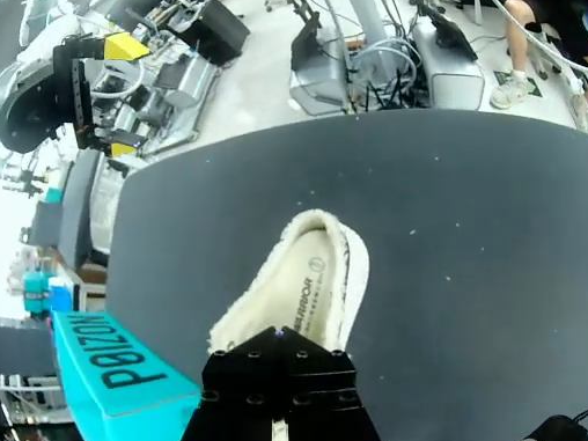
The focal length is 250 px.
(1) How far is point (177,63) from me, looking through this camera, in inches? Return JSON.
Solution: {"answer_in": 58.8}
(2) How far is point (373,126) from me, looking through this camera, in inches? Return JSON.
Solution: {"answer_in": 9.6}
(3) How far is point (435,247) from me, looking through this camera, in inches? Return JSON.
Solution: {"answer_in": 7.5}
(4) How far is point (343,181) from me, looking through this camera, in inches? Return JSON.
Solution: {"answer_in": 9.7}
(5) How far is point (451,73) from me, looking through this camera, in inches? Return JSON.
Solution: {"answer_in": 23.9}
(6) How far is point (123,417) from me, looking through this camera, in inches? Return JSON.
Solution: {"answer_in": 6.1}
